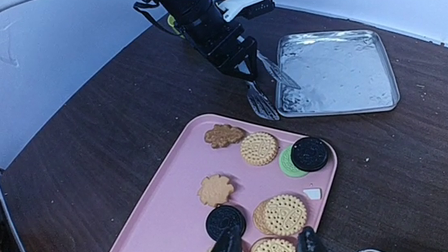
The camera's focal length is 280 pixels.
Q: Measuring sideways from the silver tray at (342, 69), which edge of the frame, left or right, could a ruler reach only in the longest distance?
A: Left.
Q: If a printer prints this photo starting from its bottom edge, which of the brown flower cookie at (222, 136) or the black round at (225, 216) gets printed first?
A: The black round.
